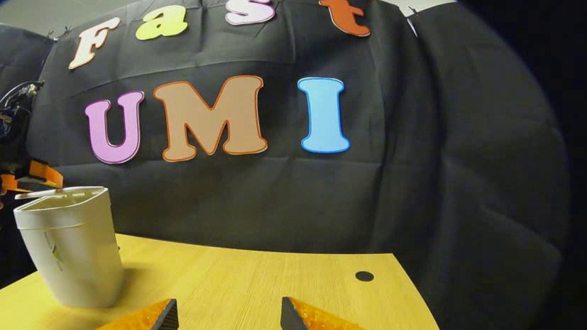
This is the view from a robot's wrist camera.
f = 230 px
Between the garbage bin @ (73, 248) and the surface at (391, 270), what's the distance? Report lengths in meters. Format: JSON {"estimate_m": 0.772}
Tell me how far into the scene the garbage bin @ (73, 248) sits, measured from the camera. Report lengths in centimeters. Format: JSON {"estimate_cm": 24.0}
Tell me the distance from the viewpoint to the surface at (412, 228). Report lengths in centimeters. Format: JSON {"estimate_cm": 75.4}
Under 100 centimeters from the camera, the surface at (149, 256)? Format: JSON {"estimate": true}
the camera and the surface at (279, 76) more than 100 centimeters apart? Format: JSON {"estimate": false}
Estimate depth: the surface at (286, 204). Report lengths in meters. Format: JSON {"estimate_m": 0.726}
